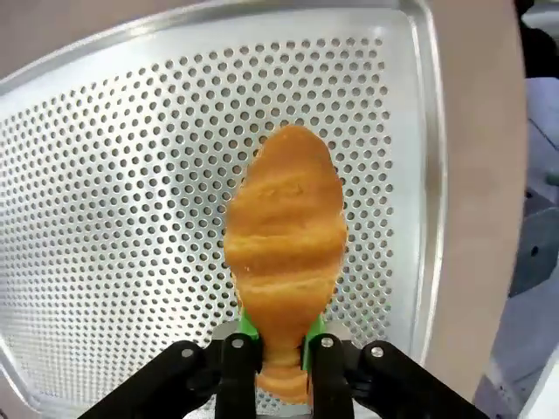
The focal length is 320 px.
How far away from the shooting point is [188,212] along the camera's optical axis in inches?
6.95

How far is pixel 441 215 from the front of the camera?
0.175m

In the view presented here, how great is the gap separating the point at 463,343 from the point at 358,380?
188 millimetres

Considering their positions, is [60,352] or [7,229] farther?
[60,352]

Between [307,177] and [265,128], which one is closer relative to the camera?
[307,177]

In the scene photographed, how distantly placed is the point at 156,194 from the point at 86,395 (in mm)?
219

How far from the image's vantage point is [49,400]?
227mm

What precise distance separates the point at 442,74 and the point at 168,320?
0.235 m

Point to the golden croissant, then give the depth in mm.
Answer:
(285, 227), 112 mm

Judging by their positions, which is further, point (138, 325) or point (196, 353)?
point (138, 325)

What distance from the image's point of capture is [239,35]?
0.147m

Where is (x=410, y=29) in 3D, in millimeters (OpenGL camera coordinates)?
(73, 105, -146)

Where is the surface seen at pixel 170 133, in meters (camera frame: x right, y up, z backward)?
(-0.060, 0.045, -0.162)

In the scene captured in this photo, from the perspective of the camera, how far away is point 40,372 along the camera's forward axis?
21.6cm

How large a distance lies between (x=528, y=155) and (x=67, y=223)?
1.551 meters

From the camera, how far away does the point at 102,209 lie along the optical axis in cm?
17.3

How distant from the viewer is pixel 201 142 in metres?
0.165

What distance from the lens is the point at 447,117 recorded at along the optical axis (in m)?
0.165
